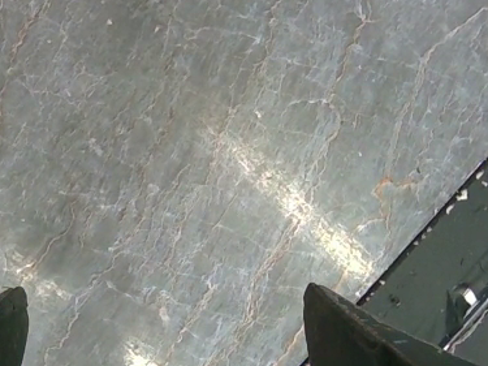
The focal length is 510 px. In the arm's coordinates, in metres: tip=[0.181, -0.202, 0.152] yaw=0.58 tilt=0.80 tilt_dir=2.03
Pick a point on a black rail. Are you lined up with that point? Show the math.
Black rail: pixel (476, 259)
Spot straight below the gripper: (136, 250)
Offset right in the picture ≈ 0.215 m
Offset up in the picture ≈ -0.008 m
Picture right, in the arm's axes = (cos(yaw), sin(yaw)) = (cos(0.58), sin(0.58)) = (0.836, 0.548)
Picture up, in the arm's axes = (-sin(yaw), cos(yaw)) = (-0.548, 0.836)
Move = offset right * picture right + offset up * picture up = 0.215 * (0.836, 0.548) + (-0.008) * (-0.548, 0.836) = (0.184, 0.111) m
New position = tip + move = (0.181, -0.202) + (0.184, 0.111) = (0.365, -0.091) m
Length of the move = sqrt(0.184^2 + 0.111^2) = 0.215 m
Lined up (within 0.02 m)? 0.215 >= 0.02, so no
